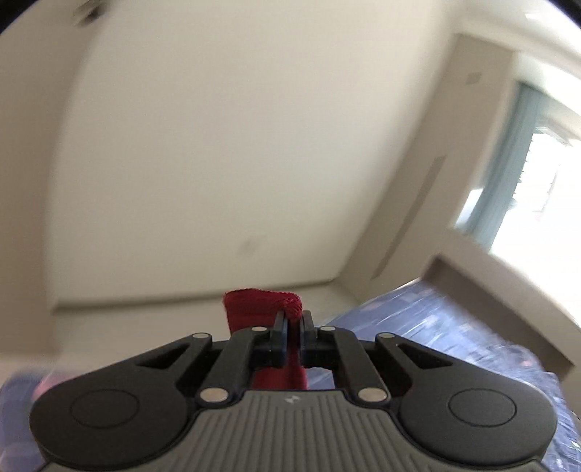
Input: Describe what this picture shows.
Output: A black two-sided gripper holds a dark red, fabric-like item in front of a plain pale surface, with a blue and white patterned surface and a bright window-like area to the right.
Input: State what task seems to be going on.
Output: The gripper seems to be picking up or moving a dark red, soft-looking item.
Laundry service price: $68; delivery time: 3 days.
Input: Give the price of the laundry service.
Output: The laundry service price is $68.
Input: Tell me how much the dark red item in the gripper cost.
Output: Can't tell from the photo.
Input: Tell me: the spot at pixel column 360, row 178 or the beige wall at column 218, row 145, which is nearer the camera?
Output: beige wall at column 218, row 145
